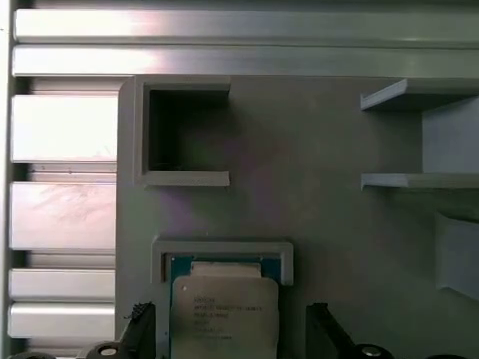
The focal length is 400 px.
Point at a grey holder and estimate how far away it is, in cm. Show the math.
Position in the image: (460, 132)
Endpoints: (429, 80), (430, 187)
Size in pixels = √((430 - 429)² + (187 - 80)²) = 107 px
Real size ≈ 3.7 cm
Distance = focal length · real size / size in pixels = 400 · 3.7 / 107 = 13.8 cm
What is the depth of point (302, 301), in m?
0.172
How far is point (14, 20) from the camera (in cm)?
18.4
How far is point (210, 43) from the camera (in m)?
0.183
